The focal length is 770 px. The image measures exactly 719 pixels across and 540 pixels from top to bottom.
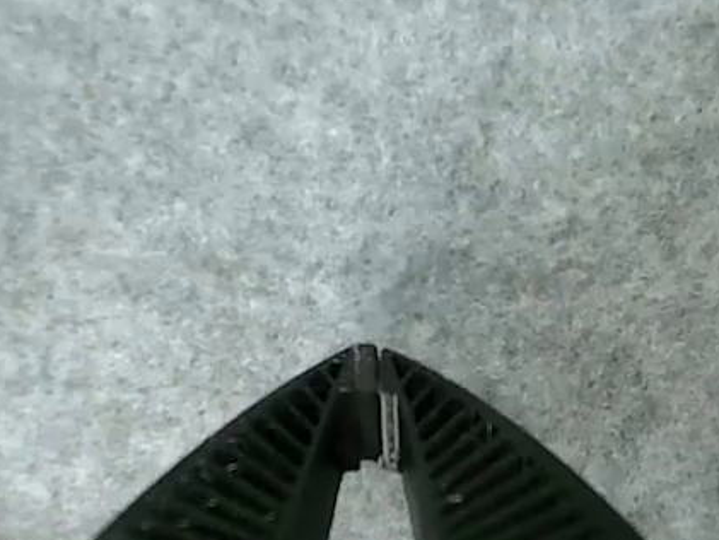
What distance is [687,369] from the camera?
0.434 feet

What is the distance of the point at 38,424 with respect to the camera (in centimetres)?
13.9

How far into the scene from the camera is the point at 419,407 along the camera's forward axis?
4.45 inches

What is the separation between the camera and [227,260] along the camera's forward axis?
0.132 m

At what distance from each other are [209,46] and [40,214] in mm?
39

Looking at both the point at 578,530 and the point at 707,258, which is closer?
the point at 578,530

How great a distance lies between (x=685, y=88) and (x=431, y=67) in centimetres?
4.1

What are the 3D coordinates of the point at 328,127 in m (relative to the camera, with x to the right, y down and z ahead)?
(-0.005, -0.023, 0.127)

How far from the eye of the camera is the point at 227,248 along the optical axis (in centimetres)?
13.2

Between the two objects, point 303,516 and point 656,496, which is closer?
point 303,516

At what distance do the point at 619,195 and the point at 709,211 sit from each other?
0.015 metres

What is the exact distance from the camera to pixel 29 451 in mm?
141

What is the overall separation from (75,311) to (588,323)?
0.087 m

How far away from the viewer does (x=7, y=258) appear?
13.3cm

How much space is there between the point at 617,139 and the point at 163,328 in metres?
0.082

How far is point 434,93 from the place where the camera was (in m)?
0.124

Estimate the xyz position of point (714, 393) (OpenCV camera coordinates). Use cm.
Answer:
(6.2, 2.2, 13.3)

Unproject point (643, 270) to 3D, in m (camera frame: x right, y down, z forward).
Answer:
(0.048, 0.000, 0.129)

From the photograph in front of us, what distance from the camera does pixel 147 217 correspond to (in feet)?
0.430

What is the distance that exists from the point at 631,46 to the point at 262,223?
66 mm
